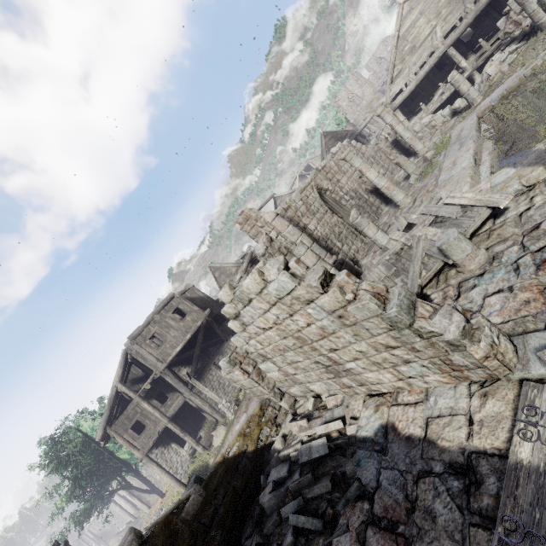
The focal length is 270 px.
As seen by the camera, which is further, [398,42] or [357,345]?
[398,42]

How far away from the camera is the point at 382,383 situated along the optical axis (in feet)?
19.5

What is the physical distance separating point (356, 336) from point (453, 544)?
2.93 metres

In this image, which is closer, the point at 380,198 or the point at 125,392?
the point at 380,198

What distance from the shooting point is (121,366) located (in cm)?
1938

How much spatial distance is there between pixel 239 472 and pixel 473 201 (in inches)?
384

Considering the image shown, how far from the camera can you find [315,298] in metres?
5.08

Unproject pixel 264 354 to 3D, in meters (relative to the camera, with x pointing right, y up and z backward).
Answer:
(-0.26, -2.35, -7.87)

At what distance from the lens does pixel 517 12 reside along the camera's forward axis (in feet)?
45.5

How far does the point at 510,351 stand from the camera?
408cm

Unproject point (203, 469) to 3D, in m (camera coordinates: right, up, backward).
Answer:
(-4.57, -12.93, -17.95)

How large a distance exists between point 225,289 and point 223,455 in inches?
195

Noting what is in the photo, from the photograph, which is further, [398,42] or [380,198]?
[398,42]

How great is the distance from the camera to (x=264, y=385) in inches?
347

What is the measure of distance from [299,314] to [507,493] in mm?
3736

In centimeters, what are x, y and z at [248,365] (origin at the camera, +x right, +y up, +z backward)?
(-79, -301, -887)

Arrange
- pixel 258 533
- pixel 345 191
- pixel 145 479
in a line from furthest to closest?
pixel 145 479
pixel 345 191
pixel 258 533

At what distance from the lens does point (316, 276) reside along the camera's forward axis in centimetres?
487

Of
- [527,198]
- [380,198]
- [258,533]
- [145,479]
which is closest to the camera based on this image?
[258,533]

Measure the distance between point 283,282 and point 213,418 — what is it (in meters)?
21.4

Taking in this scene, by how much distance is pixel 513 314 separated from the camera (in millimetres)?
4785

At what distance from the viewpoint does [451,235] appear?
21.0ft

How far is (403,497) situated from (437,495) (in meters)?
0.59
